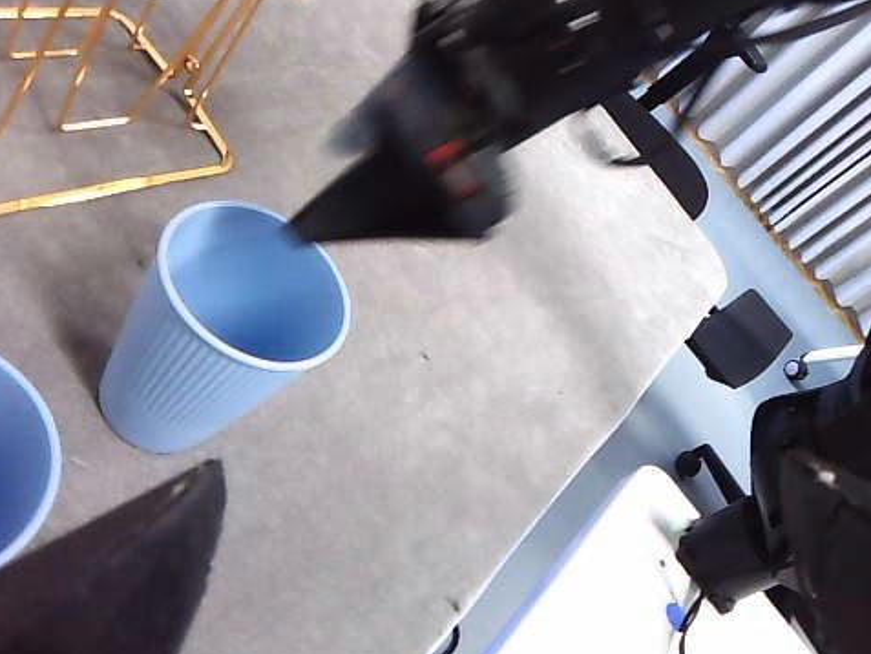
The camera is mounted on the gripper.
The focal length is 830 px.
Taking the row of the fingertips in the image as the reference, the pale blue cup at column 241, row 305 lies above it.
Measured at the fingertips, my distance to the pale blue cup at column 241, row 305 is 29 centimeters.
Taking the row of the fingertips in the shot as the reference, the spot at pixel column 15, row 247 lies above it.
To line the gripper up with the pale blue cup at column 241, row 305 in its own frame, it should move 12 centimeters left and 6 centimeters down.
